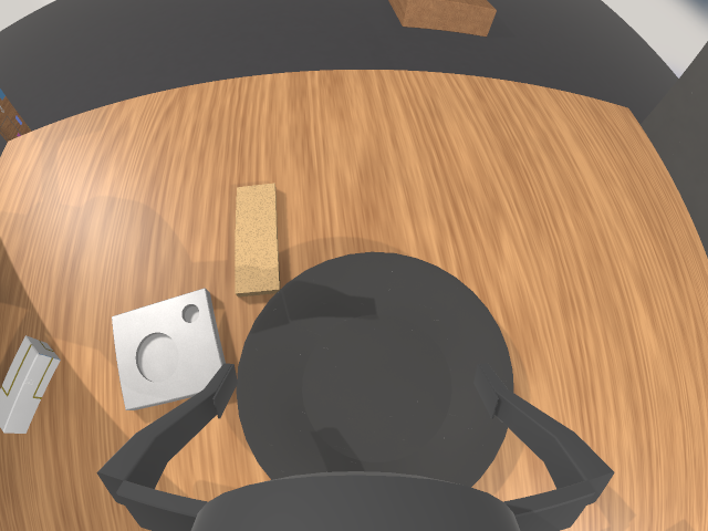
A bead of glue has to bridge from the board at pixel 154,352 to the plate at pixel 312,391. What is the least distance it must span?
around 0.012 m
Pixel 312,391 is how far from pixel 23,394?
around 0.203 m
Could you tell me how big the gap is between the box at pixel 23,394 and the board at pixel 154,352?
around 0.058 m
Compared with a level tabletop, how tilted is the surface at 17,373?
around 0°
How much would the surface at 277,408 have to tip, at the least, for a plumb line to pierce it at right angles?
around 25°
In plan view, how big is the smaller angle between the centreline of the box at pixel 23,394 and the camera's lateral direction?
around 62°
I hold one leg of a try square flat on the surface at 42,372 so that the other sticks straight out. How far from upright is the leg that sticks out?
around 90°
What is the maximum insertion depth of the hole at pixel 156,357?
around 0.003 m
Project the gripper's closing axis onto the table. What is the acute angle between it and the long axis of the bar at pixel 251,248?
around 82°
